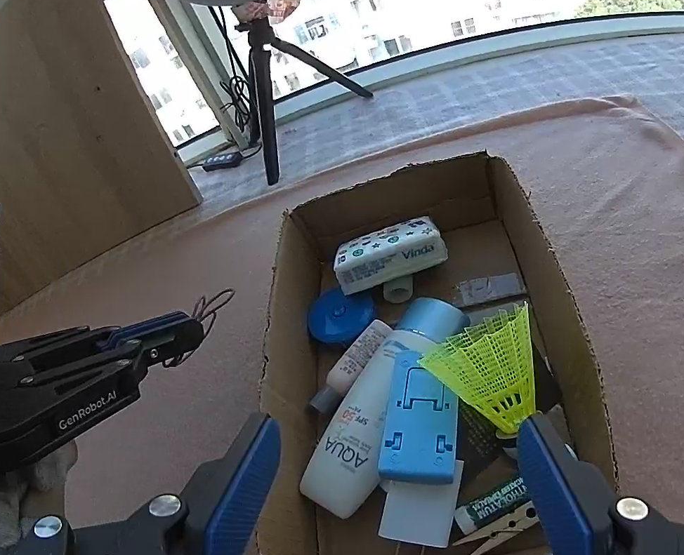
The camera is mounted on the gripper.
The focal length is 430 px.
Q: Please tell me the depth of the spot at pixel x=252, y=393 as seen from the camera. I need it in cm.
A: 31.2 cm
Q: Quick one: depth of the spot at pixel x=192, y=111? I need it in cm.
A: 61.2 cm
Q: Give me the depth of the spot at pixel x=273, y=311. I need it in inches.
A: 10.6 in
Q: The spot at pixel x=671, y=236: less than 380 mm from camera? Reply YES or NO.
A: YES
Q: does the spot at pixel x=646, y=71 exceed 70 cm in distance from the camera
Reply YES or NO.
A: NO
